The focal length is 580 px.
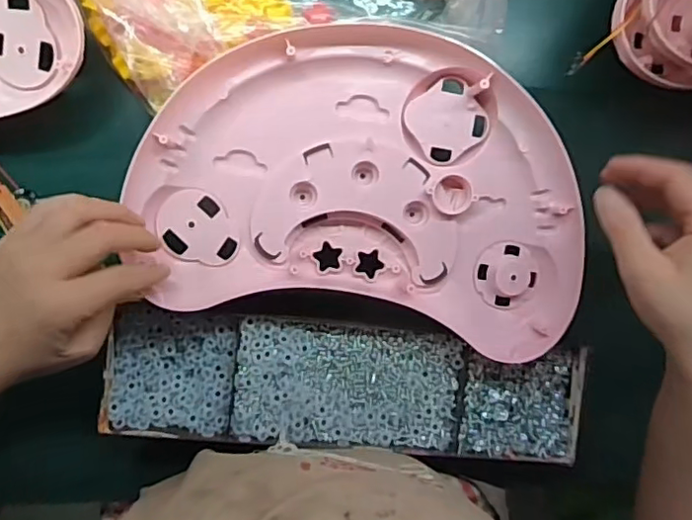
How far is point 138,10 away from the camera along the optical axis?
16.11 inches

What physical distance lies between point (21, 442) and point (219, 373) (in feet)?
3.91

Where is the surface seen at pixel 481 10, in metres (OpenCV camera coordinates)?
(0.106, -0.196, 0.460)

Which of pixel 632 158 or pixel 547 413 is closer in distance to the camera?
pixel 632 158

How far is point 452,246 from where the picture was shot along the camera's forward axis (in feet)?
1.52

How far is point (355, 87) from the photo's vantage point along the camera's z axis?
0.45 m

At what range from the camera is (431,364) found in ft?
1.56

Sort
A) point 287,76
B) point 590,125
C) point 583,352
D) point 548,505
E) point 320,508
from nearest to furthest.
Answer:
1. point 320,508
2. point 287,76
3. point 583,352
4. point 590,125
5. point 548,505

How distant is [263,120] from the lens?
43.9 centimetres

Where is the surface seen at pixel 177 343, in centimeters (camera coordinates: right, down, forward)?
(-13.8, 6.8, 46.7)

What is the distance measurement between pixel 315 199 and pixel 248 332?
116mm

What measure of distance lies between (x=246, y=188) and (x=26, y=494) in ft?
4.38

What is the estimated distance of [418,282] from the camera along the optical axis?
0.46 m

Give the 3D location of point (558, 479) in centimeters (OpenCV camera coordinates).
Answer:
(36.6, 37.9, 101.7)

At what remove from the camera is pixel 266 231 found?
0.45m

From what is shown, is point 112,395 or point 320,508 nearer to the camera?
point 320,508

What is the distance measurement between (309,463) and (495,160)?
26.8cm

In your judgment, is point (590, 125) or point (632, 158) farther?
point (590, 125)

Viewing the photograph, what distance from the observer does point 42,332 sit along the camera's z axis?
13.23 inches

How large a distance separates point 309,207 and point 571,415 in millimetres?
281

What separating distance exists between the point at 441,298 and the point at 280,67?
0.699ft

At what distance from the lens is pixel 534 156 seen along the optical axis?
451 mm

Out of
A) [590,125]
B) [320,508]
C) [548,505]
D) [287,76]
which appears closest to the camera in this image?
[320,508]
